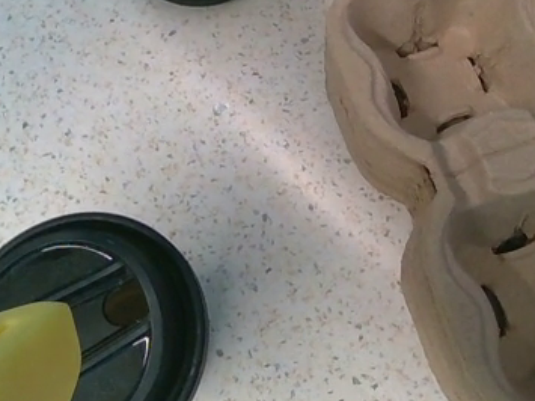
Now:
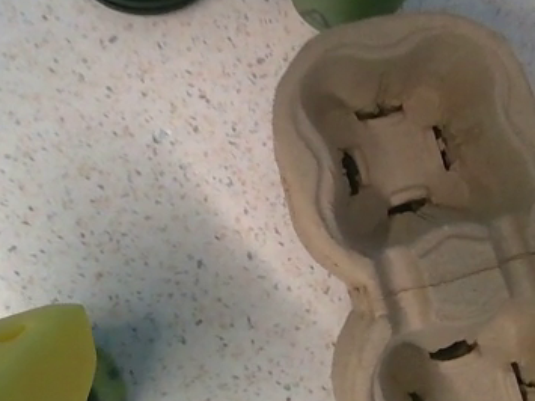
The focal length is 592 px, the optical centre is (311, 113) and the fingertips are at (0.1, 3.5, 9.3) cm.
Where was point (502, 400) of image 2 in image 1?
out of view
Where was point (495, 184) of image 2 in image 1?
[530, 87]
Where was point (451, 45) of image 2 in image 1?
out of view
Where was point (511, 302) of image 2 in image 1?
out of view
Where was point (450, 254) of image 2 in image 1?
[499, 132]
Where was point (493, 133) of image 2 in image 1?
[522, 42]
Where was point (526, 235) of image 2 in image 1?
out of view
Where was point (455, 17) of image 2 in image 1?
out of view
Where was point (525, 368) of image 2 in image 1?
out of view
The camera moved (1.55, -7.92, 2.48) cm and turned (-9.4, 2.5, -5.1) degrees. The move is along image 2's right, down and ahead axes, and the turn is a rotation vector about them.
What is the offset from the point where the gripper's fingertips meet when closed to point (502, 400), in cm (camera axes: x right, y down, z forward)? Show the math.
In image 1: out of view, so can't triangulate
Depth by eye: about 24.5 cm
Right of the camera: about 8.0 cm
Down from the camera: about 12.0 cm
From the fingertips = (right, down, depth) - fingertips = (8.0, 12.0, 24.5) - (0.1, 3.5, 9.3) = (7.9, 8.5, 15.2) cm
Between the fingers? no
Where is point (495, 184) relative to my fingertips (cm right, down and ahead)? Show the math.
In image 1: (530, 87)
Lens distortion: small
Without the rotation = (530, 87) rotated by (9.4, -2.5, 5.1) degrees = (510, 8)
Parallax in y = 8 - 184 = -176 px
Pixels from centre = 8 - 113 = -105 px
Depth = (focal length * move down - pixels from centre * move ahead) / parallax = (592 * (-7.92) - (-105) * 2.48) / (-176) = (-4688.64 - (-260.4)) / (-176) = -4428.24 / (-176) = 25.2 cm
Right of the camera = (x - centre x) * depth / focal length = (495 - 311) * 25.2 / 592 = 7.8 cm
Down from the camera = (y - centre y) * depth / focal length = (184 - 113) * 25.2 / 592 = 3.0 cm
From the fingertips = (right, down, depth) - fingertips = (7.8, 3.0, 25.2) - (0.1, 3.5, 9.3) = (7.7, -0.5, 15.9) cm
Between the fingers? no
